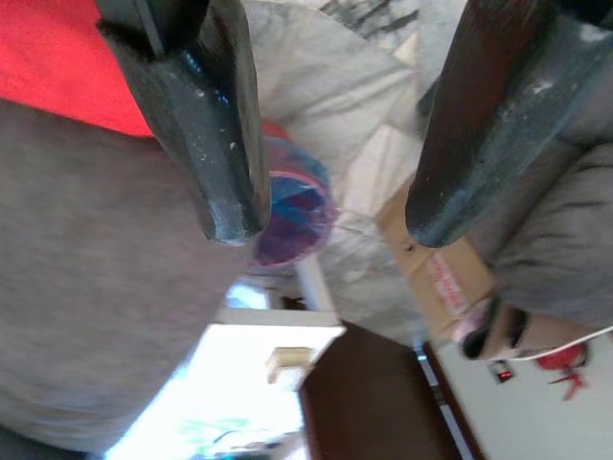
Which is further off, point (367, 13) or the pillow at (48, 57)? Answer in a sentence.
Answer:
Point (367, 13) is the farther one.
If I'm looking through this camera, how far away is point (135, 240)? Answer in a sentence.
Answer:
Its depth is about 323 mm.
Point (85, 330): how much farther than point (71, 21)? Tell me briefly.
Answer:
143 mm more distance.
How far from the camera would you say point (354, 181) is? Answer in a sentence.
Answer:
Point (354, 181) sits about 1075 mm away.
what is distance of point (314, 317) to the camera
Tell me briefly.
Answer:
Roughly 953 mm.
